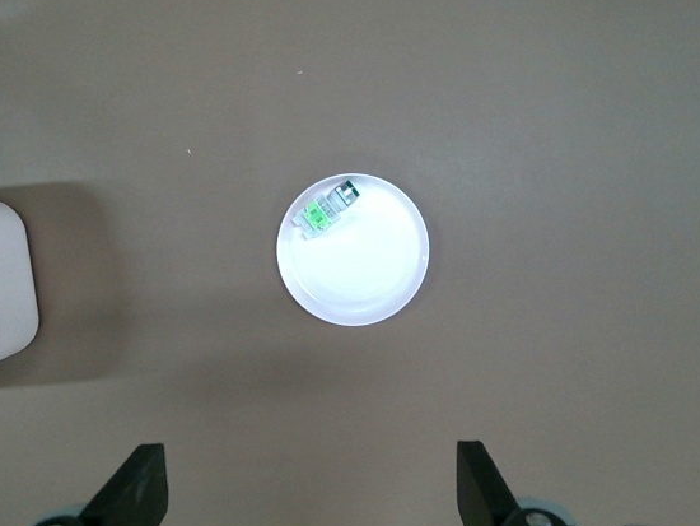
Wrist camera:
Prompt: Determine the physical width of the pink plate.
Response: about 186 millimetres

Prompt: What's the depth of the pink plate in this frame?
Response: about 614 millimetres

